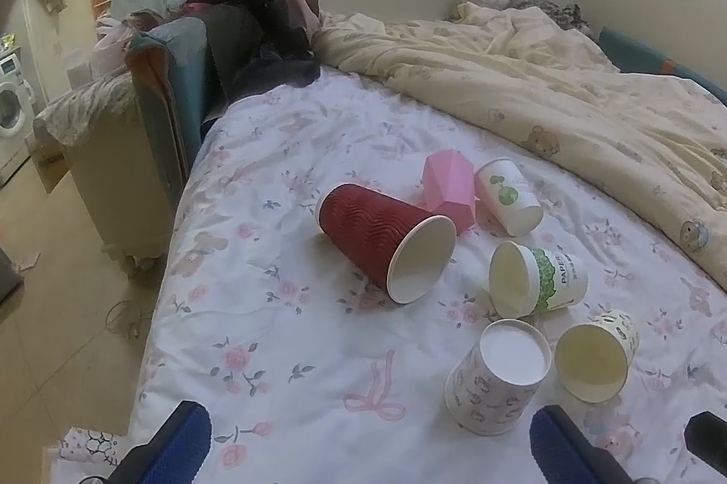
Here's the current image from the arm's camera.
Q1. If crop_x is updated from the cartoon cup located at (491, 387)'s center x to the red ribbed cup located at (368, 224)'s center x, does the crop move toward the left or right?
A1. left

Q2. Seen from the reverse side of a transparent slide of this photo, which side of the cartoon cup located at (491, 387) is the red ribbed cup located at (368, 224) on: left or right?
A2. right

